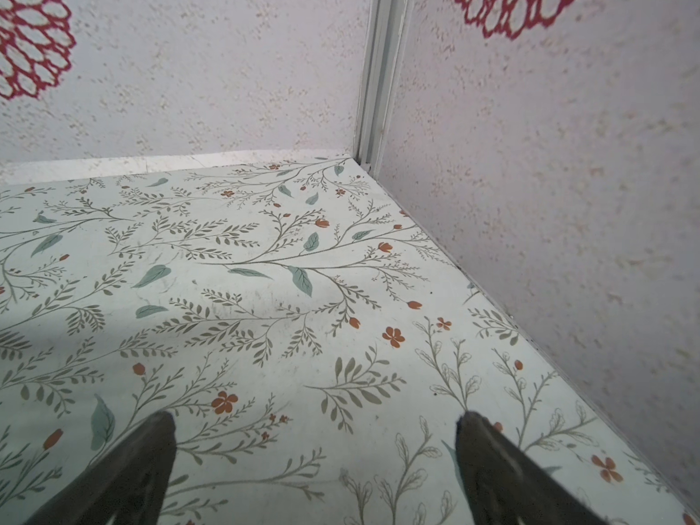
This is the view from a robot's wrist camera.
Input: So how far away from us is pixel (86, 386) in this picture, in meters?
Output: 0.175 meters
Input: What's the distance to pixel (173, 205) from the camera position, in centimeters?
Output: 32.8 centimeters
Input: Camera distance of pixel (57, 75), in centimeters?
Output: 31.3 centimeters
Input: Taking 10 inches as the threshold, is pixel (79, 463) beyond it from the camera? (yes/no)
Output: no
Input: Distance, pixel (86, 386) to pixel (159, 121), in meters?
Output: 0.343 meters
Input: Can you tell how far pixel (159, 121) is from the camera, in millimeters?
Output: 383 millimeters
